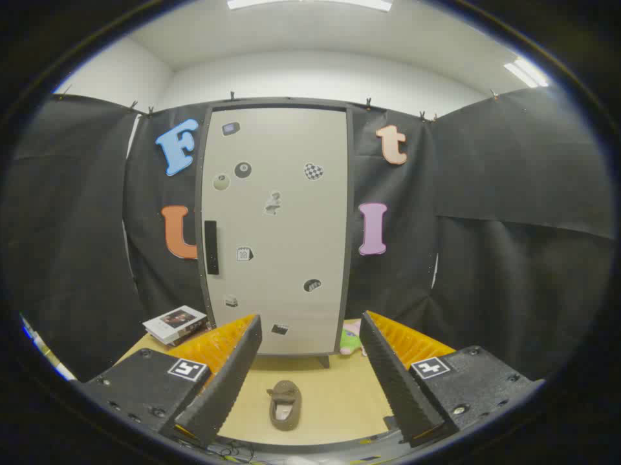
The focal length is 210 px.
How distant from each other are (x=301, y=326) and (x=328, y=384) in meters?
0.29

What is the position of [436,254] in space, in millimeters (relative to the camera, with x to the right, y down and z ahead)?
(786, 156, 1122)

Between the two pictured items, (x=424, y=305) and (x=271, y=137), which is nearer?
(x=271, y=137)

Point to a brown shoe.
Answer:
[284,404]

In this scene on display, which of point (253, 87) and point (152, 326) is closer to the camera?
point (152, 326)

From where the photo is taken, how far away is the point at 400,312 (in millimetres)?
1121

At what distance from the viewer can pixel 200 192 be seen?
0.46 m

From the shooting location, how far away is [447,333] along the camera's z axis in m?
0.90

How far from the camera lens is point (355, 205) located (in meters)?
1.07

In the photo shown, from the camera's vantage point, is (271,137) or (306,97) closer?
(271,137)

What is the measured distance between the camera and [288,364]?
2.036 ft

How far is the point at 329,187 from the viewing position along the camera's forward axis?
49.2 centimetres

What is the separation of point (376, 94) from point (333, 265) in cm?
136.9

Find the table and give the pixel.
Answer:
(337,400)

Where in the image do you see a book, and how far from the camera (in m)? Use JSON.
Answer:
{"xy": [174, 323], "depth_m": 0.630}

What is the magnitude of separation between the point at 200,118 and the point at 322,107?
863 mm

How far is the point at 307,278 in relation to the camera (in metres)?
0.51

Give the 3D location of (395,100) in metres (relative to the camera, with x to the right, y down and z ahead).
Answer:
(0.608, -1.068, 1.076)

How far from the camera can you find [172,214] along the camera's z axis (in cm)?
90.7

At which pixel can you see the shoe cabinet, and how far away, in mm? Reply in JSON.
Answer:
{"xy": [276, 226], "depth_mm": 489}

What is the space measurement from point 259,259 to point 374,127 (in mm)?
1119
